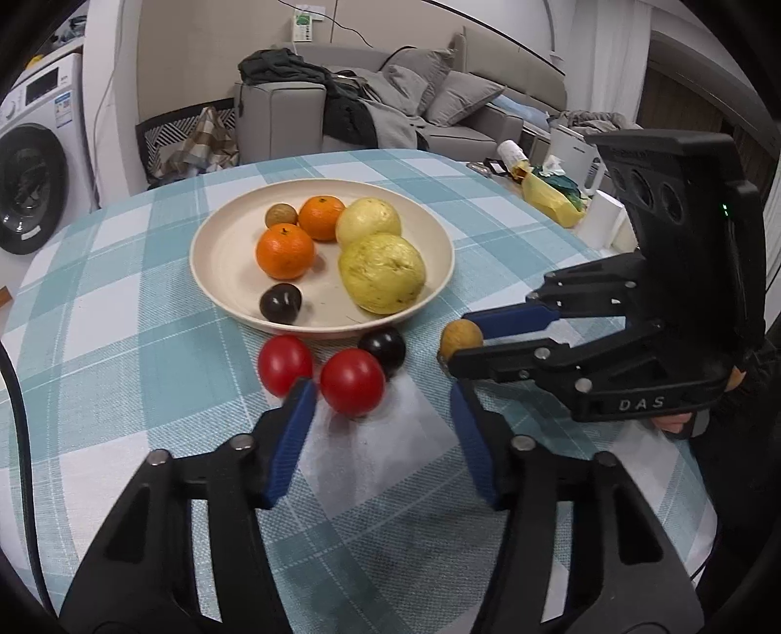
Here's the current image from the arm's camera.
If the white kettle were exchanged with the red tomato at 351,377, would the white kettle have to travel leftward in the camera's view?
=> yes
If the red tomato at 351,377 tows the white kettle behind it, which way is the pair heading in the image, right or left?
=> left
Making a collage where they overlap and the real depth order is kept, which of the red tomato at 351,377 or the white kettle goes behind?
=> the white kettle
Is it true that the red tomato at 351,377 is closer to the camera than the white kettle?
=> yes
